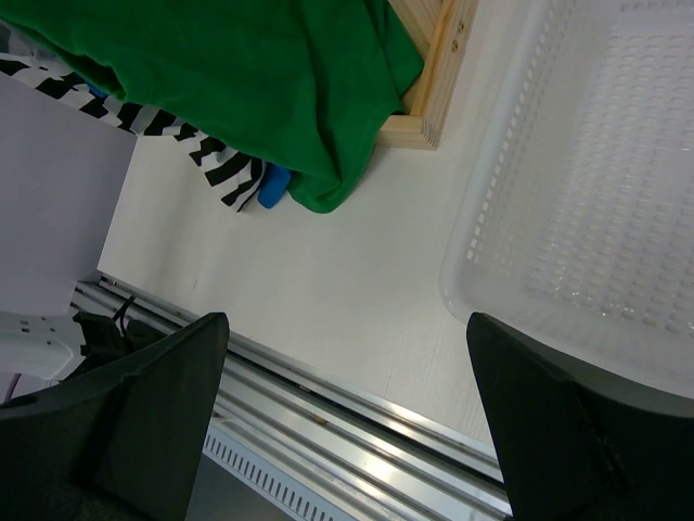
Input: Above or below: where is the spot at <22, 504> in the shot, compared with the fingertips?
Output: below
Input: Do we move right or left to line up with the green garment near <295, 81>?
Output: left
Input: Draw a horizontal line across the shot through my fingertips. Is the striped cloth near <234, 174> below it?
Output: no
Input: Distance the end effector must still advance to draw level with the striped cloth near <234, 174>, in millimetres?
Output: around 340 mm
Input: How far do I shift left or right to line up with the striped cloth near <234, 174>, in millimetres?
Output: left 140 mm
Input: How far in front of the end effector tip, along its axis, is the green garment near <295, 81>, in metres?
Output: around 0.338 m
